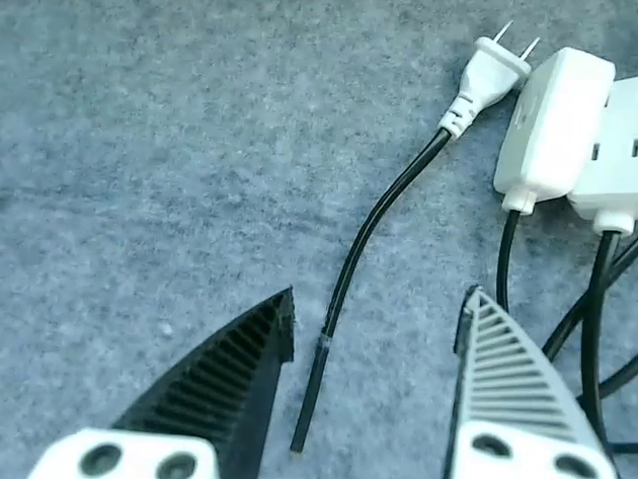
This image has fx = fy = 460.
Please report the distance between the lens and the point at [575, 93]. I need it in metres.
0.148
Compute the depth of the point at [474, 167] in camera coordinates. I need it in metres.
0.174
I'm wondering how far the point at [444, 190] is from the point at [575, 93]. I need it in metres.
0.052
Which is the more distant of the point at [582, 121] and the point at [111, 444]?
point at [582, 121]
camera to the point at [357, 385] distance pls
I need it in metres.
0.164
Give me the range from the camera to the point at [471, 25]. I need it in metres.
0.181
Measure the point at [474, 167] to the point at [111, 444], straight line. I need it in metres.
0.148
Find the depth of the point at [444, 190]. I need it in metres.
0.173
